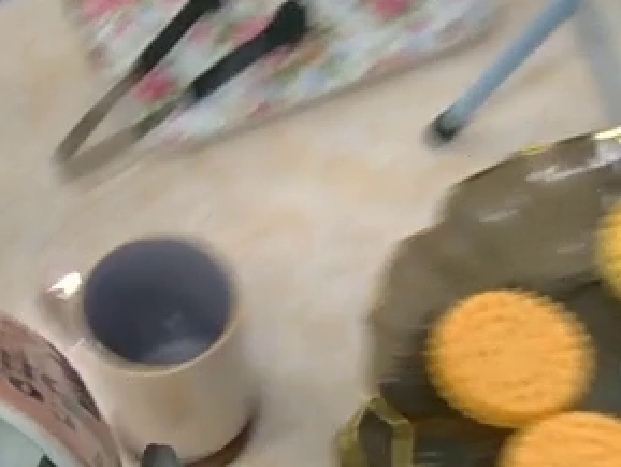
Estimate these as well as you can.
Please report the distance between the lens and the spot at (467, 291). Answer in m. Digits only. 0.335
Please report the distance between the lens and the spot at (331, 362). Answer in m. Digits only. 0.588
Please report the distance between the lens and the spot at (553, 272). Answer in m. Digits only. 0.342
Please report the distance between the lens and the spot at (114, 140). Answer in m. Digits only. 0.702
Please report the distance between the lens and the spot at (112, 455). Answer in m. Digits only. 0.131
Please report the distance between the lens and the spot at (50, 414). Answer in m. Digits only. 0.118
